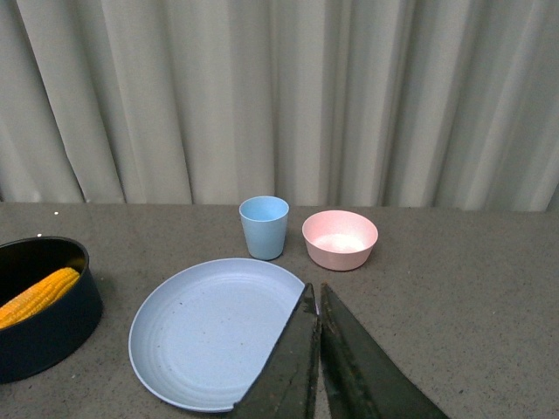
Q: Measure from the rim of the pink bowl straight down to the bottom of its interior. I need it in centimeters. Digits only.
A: 4.5
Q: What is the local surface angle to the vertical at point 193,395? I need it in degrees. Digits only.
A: 67
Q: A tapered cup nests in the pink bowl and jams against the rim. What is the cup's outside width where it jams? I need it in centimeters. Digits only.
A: 11.5
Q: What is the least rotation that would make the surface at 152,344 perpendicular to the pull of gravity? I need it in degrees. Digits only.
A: 26
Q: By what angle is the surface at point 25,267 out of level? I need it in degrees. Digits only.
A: 86
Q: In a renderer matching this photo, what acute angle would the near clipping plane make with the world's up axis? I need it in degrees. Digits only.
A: 30
